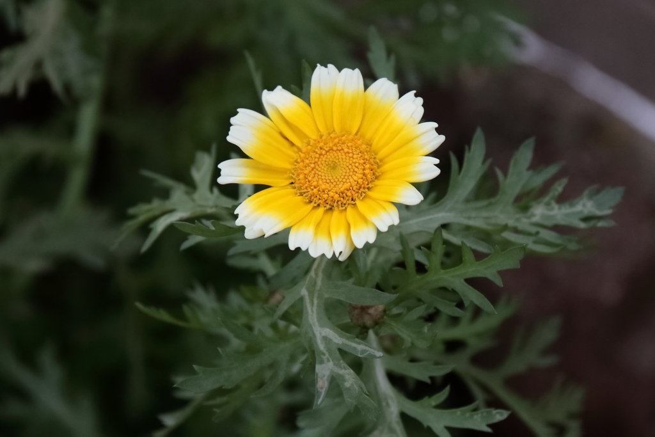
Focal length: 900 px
the petal located at (252, 173) depth from viewpoint:
7.9 inches
the green leaf located at (506, 206) depth from viewpoint:
8.7 inches
the yellow pollen disc depth from viewpoint:
7.7 inches
the serrated leaf located at (331, 346) depth from viewpoint:
7.8 inches
the daisy-like flower located at (332, 161) depth from viewpoint:
7.9 inches
the yellow pollen disc width estimate:
0.7 inches
the green leaf located at (506, 206) width:
1.1 inches
width (the daisy-like flower located at (332, 161)):
2.0 inches
